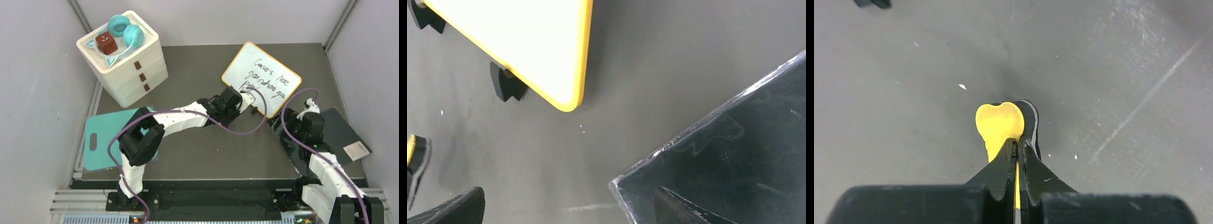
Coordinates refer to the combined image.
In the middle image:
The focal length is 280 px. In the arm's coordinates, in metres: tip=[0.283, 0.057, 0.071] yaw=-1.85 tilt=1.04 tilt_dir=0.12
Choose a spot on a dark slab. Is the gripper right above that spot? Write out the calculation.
Dark slab: at (734, 160)
Where the gripper would land: (615, 186)
Offset right in the image ≈ 0.074 m
Offset up in the image ≈ 0.017 m
Image right, in the arm's axes = (cos(yaw), sin(yaw)) = (cos(-1.85), sin(-1.85)) = (-0.276, -0.961)
Image up, in the arm's axes = (-sin(yaw), cos(yaw)) = (0.961, -0.276)
Move = offset right × image right + offset up × image up = 0.074 × (-0.276, -0.961) + 0.017 × (0.961, -0.276) = (-0.004, -0.076) m
Target = tip + move = (0.283, 0.057) + (-0.004, -0.076) = (0.279, -0.019) m
Length of the move = √((-0.004)² + (-0.076)²) = 0.076 m
Lined up (within 0.02 m)? 0.076 ≥ 0.02, so no
